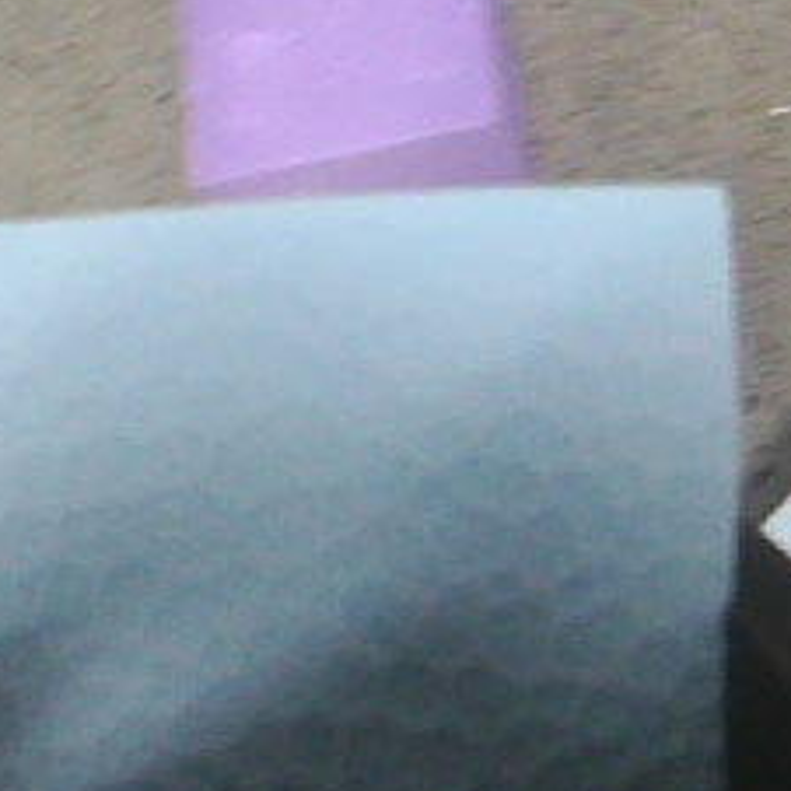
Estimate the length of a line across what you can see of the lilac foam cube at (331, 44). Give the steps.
Physical size: about 6.0 cm
Edge pixels: (187, 65), (499, 21)
Size in the image = sqrt((499 - 187)^2 + (65 - 21)^2) = 315 px
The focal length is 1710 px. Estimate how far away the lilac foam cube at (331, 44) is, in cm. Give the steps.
Depth = focal length * physical size / size in the image = 1710 * 6.0 / 315 = 32.6 cm
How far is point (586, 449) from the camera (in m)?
0.096
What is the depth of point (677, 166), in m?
0.358
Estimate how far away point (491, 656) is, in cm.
9.5
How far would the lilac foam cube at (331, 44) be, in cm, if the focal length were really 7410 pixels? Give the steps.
Depth = focal length * physical size / size in the image = 7410 * 6.0 / 315 = 141.1 cm
